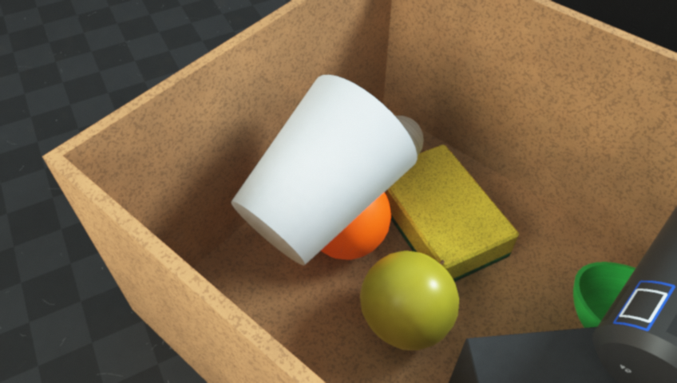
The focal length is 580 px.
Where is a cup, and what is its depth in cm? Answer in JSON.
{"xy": [324, 168], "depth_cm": 34.0}
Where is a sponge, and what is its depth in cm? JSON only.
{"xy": [449, 215], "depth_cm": 44.5}
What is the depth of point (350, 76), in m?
0.487
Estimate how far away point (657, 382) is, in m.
0.279
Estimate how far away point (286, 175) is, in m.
0.341
